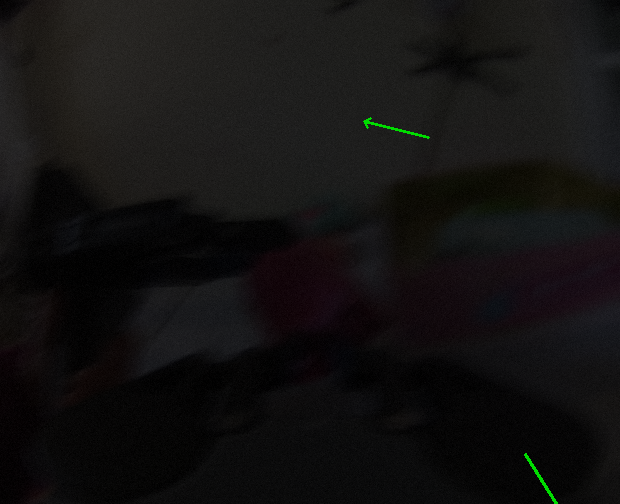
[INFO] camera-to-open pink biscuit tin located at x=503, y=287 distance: 17.0 centimeters
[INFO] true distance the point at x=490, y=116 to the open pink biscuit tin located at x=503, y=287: 40.9 centimeters
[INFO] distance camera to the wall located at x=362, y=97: 44.0 centimeters
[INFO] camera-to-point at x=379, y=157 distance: 48.9 centimeters
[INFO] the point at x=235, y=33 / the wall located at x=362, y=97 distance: 28.5 centimeters
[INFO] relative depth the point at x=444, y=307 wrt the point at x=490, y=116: -21.2 centimeters
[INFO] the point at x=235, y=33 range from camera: 40.7 centimeters
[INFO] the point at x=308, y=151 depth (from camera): 50.9 centimeters
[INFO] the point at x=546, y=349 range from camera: 15.7 centimeters
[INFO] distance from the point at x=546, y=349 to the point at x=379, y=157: 42.4 centimeters
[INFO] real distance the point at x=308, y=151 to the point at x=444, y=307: 41.5 centimeters
